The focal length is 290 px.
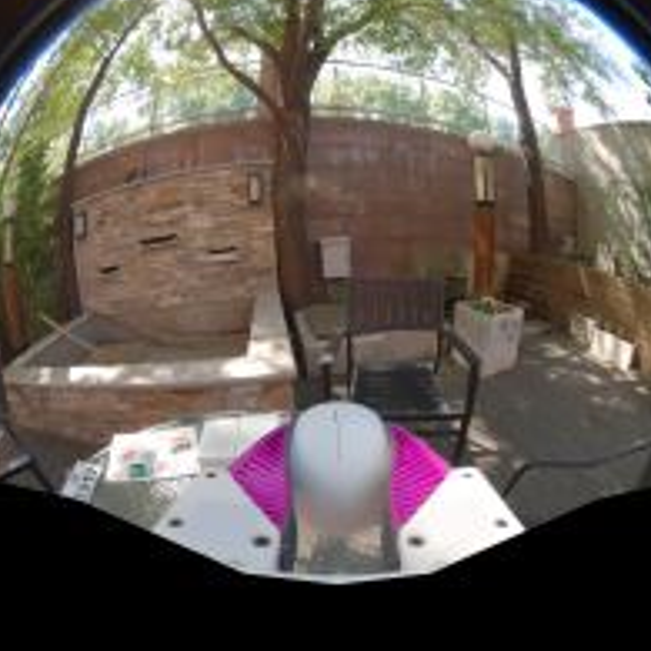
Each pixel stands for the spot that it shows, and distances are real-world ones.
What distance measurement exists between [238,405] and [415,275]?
291.8 cm

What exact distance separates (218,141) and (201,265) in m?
1.44

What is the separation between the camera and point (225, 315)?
3031 mm

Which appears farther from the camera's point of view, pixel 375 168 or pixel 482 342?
pixel 375 168

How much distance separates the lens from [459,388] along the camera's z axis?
76.40 inches

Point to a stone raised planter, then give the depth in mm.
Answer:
(131, 375), 1292 mm

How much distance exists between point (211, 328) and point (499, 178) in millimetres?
4487

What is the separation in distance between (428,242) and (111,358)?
3.96m

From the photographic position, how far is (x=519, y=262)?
3.38 m

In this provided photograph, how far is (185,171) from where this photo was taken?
2.48m

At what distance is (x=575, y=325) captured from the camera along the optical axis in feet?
8.11

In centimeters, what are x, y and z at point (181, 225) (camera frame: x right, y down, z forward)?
(-150.9, -103.3, 266.0)

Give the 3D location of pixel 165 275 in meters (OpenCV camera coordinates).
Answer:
(-1.734, -0.529, 2.782)

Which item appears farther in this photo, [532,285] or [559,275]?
[532,285]

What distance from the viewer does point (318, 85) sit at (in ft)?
8.56

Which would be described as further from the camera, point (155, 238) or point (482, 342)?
point (155, 238)

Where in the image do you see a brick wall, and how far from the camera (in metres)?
(365, 198), 3.187 metres

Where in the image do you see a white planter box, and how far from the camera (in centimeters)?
(492, 325), 188.0 centimeters

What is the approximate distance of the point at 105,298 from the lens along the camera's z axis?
105.75 inches

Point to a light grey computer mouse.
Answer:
(338, 469)

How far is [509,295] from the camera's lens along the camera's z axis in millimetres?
3643
